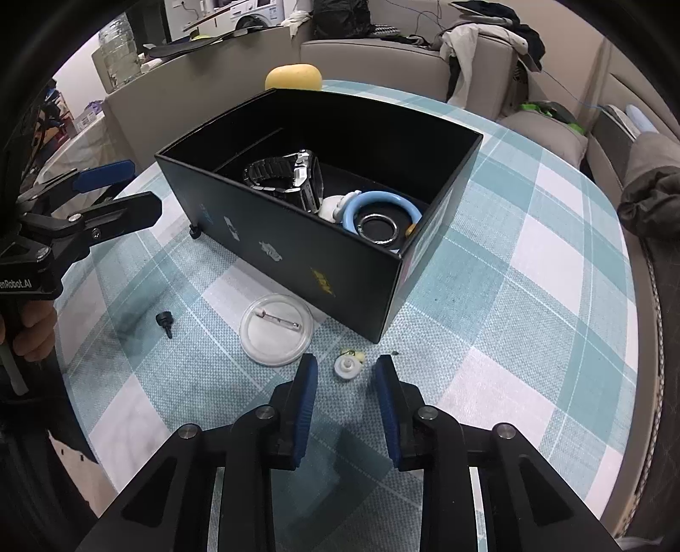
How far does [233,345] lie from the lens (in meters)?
0.136

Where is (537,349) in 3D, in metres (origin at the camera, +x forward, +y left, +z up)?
(0.130, -0.119, -0.035)

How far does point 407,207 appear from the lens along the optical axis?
17.3cm

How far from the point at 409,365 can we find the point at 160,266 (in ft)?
0.623

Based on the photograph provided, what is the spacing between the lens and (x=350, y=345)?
0.446 ft

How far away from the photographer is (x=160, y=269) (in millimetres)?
163

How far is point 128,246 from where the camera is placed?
0.584 feet

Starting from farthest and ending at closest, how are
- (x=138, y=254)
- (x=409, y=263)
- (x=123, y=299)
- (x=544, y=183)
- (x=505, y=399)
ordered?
(x=544, y=183), (x=138, y=254), (x=123, y=299), (x=505, y=399), (x=409, y=263)

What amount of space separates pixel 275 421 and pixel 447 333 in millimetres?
104

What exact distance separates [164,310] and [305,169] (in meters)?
0.132

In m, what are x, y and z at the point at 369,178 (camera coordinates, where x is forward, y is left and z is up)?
(0.198, -0.017, 0.094)

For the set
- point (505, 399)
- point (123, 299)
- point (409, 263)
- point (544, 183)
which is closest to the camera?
point (409, 263)

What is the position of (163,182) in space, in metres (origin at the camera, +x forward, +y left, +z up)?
(0.225, 0.211, 0.128)

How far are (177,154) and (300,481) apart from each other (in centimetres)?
21.3

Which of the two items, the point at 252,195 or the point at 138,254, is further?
the point at 138,254

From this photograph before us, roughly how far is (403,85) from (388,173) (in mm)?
1270

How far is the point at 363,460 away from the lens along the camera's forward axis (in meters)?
0.107

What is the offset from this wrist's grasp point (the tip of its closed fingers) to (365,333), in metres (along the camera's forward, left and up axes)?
(0.003, -0.008, 0.016)

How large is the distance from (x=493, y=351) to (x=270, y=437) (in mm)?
125

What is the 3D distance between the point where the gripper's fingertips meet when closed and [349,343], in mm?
13

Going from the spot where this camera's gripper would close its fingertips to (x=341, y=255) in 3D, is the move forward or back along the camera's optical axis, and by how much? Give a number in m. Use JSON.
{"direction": "back", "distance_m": 0.041}

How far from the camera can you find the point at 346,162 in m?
0.198

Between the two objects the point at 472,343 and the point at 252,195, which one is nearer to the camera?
the point at 252,195

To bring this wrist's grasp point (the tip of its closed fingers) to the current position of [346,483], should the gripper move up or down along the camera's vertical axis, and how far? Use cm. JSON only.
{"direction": "down", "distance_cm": 5.3}

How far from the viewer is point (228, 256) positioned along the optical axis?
0.546 feet

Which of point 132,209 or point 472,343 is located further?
point 472,343

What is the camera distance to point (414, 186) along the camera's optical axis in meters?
0.179
